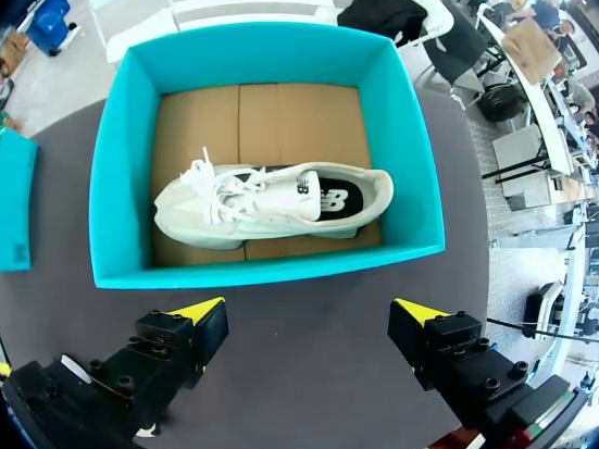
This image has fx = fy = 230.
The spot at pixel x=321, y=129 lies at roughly 34.1 centimetres from the camera.
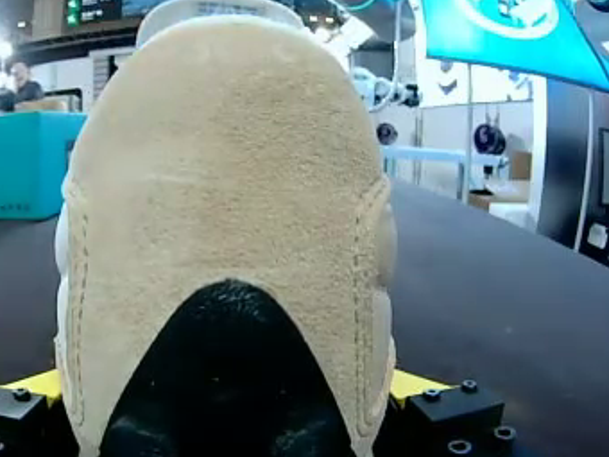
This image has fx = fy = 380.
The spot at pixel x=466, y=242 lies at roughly 39.8 centimetres from the camera.
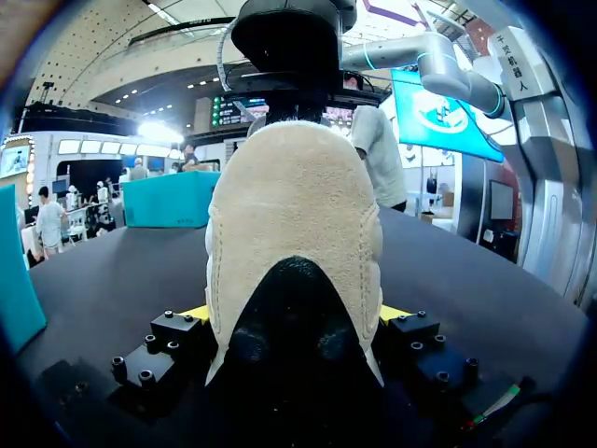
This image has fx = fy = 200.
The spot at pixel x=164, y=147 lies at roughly 504.2 centimetres from the camera.
